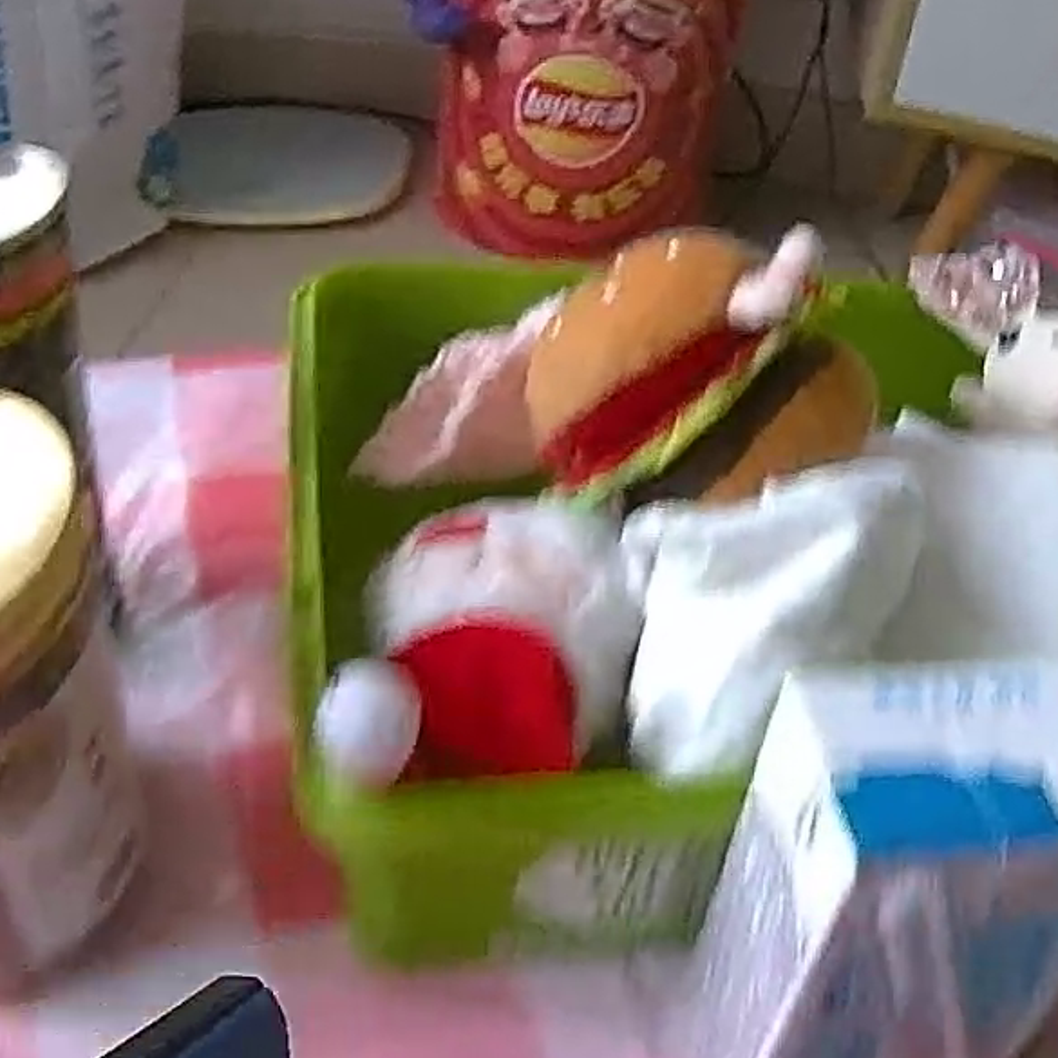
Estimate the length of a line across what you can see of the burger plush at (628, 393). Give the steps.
True size ≈ 6.6 cm
Edges: (534, 430), (803, 326)
Apparent size = √((803 - 534)² + (430 - 326)²) = 288 px
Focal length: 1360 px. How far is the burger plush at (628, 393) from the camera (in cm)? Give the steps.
Depth = focal length × true size / apparent size = 1360 × 6.6 / 288 = 31.2 cm
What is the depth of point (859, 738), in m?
0.227
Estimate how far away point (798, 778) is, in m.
0.226
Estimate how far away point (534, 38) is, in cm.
99.0
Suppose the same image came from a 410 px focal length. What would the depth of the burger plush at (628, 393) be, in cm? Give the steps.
Depth = focal length × true size / apparent size = 410 × 6.6 / 288 = 9.4 cm
